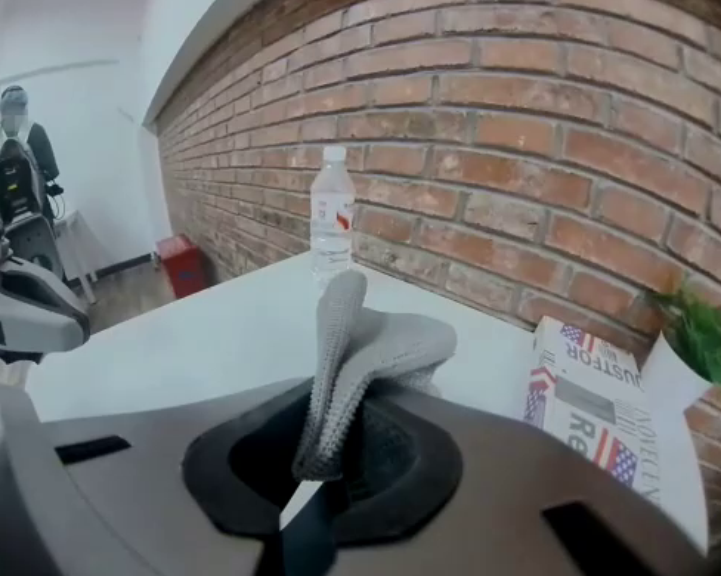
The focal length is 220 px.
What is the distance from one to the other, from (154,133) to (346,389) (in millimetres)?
2690

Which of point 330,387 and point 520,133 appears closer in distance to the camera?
point 330,387

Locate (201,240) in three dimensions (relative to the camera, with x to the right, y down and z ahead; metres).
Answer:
(-0.975, -0.285, 1.147)

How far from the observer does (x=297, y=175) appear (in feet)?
1.604

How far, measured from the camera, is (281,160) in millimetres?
501

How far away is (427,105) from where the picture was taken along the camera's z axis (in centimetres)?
27.9

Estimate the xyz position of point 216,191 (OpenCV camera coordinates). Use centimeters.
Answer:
(-62.4, -42.0, 79.4)

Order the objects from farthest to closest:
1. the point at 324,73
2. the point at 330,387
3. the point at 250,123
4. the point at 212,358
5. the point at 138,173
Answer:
the point at 138,173, the point at 250,123, the point at 324,73, the point at 212,358, the point at 330,387

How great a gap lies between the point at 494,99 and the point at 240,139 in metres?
0.716

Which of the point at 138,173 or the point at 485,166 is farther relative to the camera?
the point at 138,173

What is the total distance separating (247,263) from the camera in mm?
825

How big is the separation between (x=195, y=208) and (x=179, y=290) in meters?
0.493

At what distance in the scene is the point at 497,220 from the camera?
0.984ft

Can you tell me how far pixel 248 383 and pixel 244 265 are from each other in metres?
0.767

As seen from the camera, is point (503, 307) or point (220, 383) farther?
point (503, 307)

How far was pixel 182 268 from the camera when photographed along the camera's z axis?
981 millimetres

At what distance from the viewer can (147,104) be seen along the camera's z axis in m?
0.810

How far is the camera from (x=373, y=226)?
1.400 ft

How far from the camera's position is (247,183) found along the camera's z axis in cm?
63.1

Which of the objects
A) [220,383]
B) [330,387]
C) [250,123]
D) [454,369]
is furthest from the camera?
[250,123]

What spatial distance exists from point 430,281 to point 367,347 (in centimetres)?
32.4

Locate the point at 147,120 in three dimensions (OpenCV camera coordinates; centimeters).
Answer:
(-176.1, -139.7, 105.1)

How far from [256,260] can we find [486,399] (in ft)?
2.592
